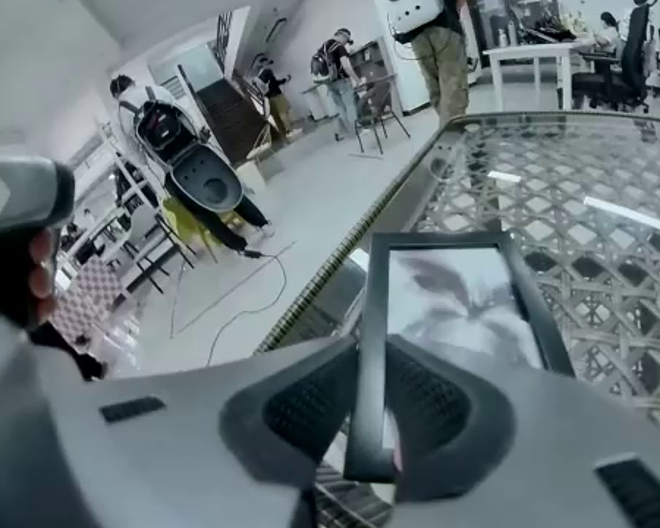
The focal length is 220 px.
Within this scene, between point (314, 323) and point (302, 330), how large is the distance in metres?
0.01

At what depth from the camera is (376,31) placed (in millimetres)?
2043

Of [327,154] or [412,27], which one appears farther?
[327,154]

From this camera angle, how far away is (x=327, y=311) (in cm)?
20.3

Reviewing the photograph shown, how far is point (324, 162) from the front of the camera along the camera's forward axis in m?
2.69

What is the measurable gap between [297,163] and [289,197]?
1.16 metres

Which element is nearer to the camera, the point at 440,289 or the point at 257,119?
the point at 440,289

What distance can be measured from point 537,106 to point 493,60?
4.310 ft

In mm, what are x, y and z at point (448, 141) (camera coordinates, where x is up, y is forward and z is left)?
(215, 317, -207)

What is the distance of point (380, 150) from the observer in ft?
6.99

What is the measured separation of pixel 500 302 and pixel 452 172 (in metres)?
0.24

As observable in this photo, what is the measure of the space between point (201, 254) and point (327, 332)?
2.55 meters

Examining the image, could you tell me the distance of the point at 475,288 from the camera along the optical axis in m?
0.10

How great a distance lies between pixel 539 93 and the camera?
122.2cm

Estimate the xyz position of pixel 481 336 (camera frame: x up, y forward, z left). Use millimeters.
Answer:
(-36, 86, -67)

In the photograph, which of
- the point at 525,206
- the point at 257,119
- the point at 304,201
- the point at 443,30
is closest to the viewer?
the point at 525,206

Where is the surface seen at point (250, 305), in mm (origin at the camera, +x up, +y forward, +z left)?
(-269, 1413, 506)

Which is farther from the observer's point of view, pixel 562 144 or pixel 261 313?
pixel 261 313

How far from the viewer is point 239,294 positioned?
1.54 meters

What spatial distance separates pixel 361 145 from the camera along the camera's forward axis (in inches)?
92.81

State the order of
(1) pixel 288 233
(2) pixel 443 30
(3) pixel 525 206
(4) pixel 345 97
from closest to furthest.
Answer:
(3) pixel 525 206 → (2) pixel 443 30 → (1) pixel 288 233 → (4) pixel 345 97

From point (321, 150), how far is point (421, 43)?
7.941 ft

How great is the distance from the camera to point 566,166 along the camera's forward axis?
161 mm
